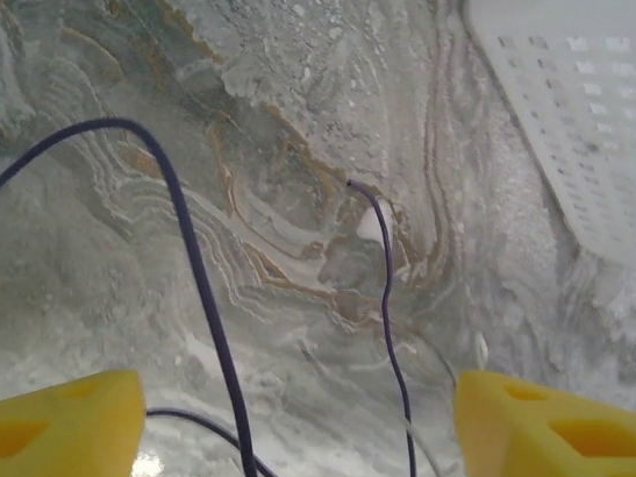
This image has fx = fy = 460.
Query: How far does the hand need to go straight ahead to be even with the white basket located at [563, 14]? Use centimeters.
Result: 9.7 centimeters.
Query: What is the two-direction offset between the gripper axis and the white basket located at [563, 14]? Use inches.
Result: Right: 3.5 inches / up: 2.7 inches.
